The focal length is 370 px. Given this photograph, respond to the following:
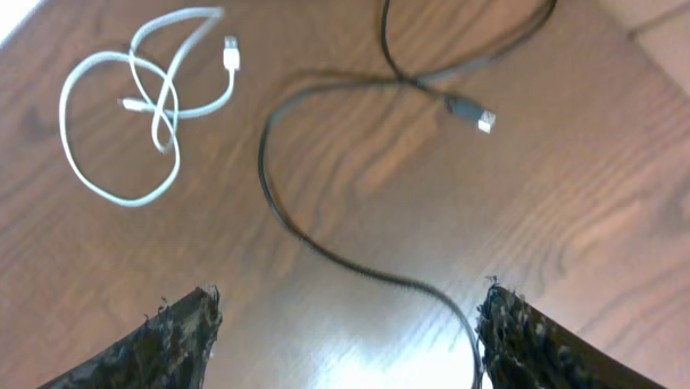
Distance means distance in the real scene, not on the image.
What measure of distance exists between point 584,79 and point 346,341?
1.068 feet

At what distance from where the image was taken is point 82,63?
1.143 ft

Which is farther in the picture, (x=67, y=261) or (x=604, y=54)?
(x=67, y=261)

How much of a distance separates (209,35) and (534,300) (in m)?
0.391

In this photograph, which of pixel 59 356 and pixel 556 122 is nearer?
pixel 556 122

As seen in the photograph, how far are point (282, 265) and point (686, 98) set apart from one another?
0.393 m

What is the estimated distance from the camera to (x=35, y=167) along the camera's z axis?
357mm

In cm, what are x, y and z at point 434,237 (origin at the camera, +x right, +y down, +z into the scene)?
(8.3, 3.9, 34.4)

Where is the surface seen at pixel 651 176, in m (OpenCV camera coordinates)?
(0.276, -0.016, 0.332)

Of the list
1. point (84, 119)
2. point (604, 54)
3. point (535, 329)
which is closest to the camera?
point (535, 329)

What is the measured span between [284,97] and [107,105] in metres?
0.173

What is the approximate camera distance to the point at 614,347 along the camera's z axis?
34.2 centimetres

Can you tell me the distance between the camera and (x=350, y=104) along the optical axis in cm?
34.0

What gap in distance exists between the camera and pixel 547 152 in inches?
13.18

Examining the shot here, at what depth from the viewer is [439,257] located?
0.344 metres

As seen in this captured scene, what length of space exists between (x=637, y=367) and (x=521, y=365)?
374 mm

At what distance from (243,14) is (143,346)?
344 mm

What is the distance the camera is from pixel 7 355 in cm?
36.9

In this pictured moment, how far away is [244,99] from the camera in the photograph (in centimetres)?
34.4

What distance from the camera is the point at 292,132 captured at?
34.4 cm

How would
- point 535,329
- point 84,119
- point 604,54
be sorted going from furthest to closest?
point 84,119 > point 604,54 > point 535,329

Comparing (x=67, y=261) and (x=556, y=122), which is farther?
(x=67, y=261)

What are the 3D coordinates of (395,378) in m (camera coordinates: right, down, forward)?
(0.048, 0.175, 0.353)
